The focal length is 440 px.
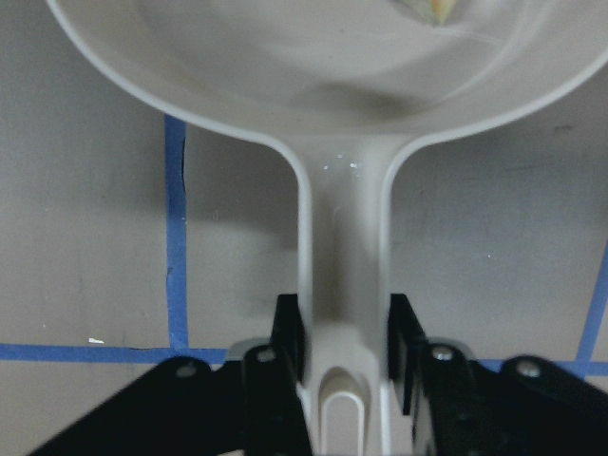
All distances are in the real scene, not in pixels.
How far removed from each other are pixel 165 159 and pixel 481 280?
178mm

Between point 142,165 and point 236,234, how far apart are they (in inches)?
2.23

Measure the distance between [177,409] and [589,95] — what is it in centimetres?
24.5

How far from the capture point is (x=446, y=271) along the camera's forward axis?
238 mm

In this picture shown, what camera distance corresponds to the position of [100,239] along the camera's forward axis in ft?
0.728

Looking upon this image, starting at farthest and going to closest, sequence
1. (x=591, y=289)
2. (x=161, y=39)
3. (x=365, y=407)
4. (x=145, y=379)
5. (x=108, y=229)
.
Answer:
(x=591, y=289), (x=108, y=229), (x=161, y=39), (x=365, y=407), (x=145, y=379)

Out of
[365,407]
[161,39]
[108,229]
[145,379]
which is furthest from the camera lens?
[108,229]

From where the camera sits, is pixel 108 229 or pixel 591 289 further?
pixel 591 289

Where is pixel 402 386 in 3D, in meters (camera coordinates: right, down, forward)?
(0.026, 0.045, 0.123)

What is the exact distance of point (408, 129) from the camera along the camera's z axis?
16.5cm

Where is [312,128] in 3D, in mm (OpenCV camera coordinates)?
(2, -39, 174)

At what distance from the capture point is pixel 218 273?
0.229 meters

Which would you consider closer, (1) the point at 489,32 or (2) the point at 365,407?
(2) the point at 365,407

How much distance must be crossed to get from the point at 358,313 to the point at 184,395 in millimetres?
67

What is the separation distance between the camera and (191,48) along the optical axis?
182mm

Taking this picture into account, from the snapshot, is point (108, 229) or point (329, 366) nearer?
point (329, 366)

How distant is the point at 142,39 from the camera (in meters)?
0.171

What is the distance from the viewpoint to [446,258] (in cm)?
23.7

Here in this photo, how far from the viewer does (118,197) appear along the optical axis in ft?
0.718

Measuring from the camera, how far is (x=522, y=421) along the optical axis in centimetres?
10.0

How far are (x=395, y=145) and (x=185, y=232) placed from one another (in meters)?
0.126

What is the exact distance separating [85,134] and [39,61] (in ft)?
0.126

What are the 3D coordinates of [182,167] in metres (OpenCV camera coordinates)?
(-0.062, -0.030, 0.219)
